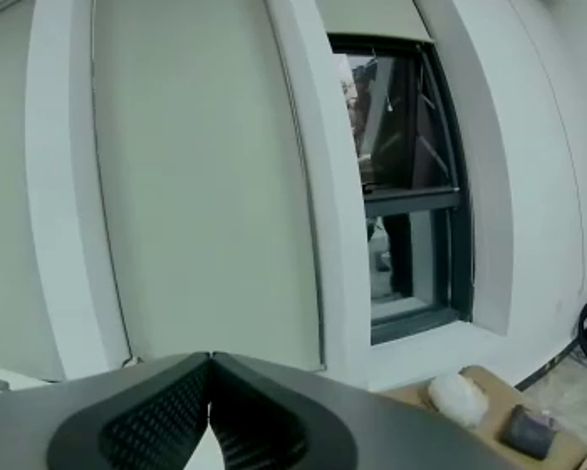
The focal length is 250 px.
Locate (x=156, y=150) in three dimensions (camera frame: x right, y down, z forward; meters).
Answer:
(-0.492, -0.325, 0.817)

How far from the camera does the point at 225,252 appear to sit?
89.6 cm

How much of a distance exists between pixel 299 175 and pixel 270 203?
0.152 m

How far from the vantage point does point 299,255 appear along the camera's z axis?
37.87 inches

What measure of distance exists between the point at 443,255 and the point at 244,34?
1.499 m

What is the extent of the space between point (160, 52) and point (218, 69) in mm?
264

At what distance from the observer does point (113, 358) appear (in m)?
0.697

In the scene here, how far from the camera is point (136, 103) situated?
78.6 centimetres

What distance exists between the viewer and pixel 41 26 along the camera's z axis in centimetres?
50.5

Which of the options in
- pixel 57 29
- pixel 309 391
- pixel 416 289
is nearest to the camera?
pixel 309 391

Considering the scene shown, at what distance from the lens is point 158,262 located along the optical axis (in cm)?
83.8

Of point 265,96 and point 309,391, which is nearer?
point 309,391

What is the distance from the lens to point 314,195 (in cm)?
93.8

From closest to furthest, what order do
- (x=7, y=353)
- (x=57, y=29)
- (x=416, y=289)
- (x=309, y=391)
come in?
(x=309, y=391) → (x=57, y=29) → (x=7, y=353) → (x=416, y=289)

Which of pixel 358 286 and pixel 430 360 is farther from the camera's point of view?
pixel 430 360

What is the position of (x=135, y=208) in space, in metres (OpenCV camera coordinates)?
(-0.579, -0.101, 0.807)

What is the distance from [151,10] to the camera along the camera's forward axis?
2.527ft

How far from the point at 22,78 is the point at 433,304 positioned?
247.4 centimetres

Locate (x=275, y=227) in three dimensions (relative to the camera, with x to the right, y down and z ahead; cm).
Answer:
(-6.3, -2.8, 93.5)

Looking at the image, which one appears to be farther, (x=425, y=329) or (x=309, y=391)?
(x=425, y=329)

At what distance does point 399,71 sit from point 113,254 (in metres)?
1.682

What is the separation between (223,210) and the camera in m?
0.887

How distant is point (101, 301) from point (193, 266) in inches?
14.36
